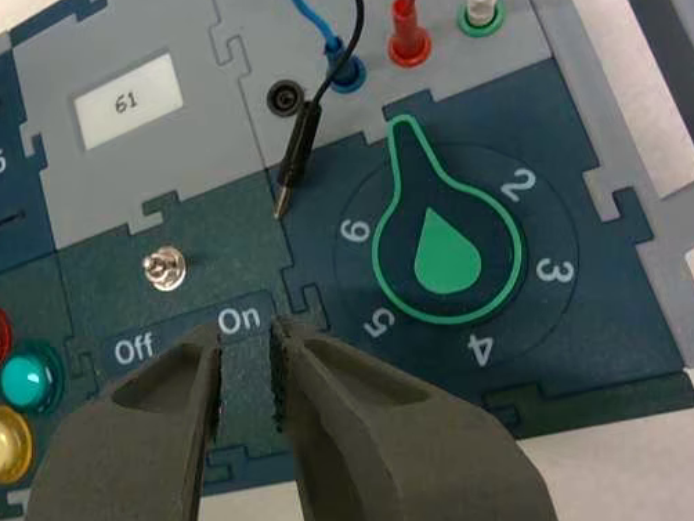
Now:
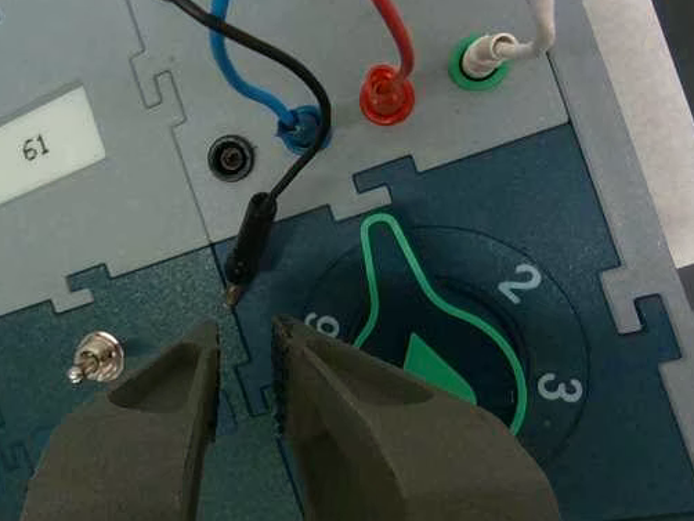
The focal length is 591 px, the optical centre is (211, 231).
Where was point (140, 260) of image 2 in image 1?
[205, 185]
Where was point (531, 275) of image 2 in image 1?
[527, 177]
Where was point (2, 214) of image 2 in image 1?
[92, 156]
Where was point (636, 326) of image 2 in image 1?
[615, 215]
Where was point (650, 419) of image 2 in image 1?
[632, 293]
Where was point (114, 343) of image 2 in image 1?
[178, 256]
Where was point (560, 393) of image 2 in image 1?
[555, 274]
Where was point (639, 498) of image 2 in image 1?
[626, 364]
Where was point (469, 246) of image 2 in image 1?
[476, 157]
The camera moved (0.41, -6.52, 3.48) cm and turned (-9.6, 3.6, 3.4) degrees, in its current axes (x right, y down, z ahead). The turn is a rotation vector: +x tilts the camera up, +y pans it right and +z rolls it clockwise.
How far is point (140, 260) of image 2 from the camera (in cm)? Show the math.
In image 1: (205, 185)
Lens distortion: small
Without the rotation = (205, 185) rotated by (9.6, -3.6, -3.4) degrees = (161, 84)
Shift in y = 84 − 260 = -176 px
Pixels from centre = 84 − 231 = -147 px
Depth = (focal length × move down − pixels from centre × move ahead) ÷ shift = (591 × (-6.52) − (-147) × 3.48) ÷ (-176) = (-3853.32 − (-511.56)) ÷ (-176) = -3341.76 ÷ (-176) = 19.0 cm
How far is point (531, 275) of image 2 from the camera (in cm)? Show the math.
In image 1: (527, 177)
Lens distortion: small
Without the rotation = (527, 177) rotated by (9.6, -3.6, -3.4) degrees = (483, 60)
Shift in y = 60 − 275 = -215 px
Pixels from centre = 60 − 231 = -171 px
Depth = (focal length × move down − pixels from centre × move ahead) ÷ shift = (591 × (-6.52) − (-171) × 3.48) ÷ (-215) = (-3853.32 − (-595.08)) ÷ (-215) = -3258.24 ÷ (-215) = 15.2 cm
